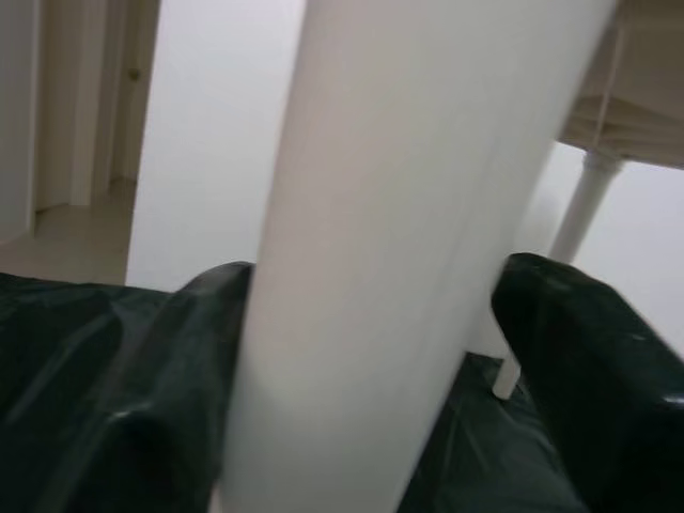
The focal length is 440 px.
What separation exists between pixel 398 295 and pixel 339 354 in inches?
0.49

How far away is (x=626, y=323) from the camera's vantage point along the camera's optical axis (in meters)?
0.062

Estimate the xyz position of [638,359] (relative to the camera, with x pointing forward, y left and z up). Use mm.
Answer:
(58, -39, -14)

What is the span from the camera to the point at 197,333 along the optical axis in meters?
0.066

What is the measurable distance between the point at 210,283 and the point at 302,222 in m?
0.026

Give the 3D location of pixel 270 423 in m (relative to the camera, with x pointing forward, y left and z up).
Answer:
(0.071, 0.012, -0.028)

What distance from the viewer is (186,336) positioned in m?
0.064

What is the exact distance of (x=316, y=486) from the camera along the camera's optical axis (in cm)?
7.3

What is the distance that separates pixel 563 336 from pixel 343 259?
38mm

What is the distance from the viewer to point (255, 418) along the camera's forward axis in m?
0.072

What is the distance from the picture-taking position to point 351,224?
0.060 m

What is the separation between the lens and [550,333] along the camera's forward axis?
0.073 meters

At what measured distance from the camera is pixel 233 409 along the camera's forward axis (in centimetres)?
7.3

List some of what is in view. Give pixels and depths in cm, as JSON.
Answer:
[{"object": "leg", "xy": [407, 213], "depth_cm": 6.0}]
